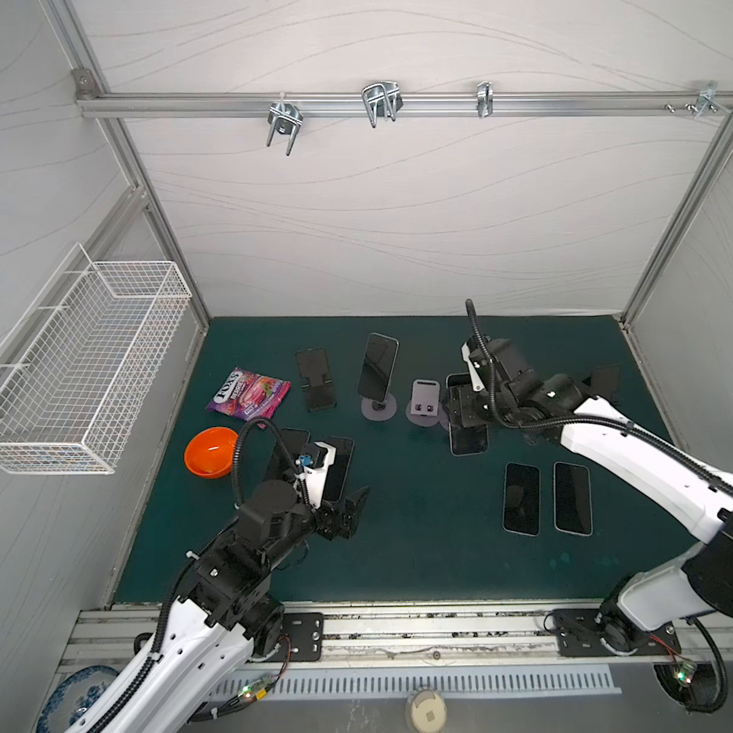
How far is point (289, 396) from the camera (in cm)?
108.4
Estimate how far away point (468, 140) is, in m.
0.89
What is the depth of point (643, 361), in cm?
121.8
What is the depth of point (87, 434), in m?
0.55
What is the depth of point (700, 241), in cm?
100.8
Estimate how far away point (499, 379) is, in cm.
61.2
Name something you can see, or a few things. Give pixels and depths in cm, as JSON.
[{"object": "black folding phone stand", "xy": [314, 364], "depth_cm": 102.2}, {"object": "white wire basket", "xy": [80, 366], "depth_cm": 72.4}, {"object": "grey round stand base", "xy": [374, 409], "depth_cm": 105.4}]
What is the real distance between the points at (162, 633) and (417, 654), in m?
0.42
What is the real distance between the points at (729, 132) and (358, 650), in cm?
117.3
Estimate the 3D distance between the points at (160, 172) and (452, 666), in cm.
109.8
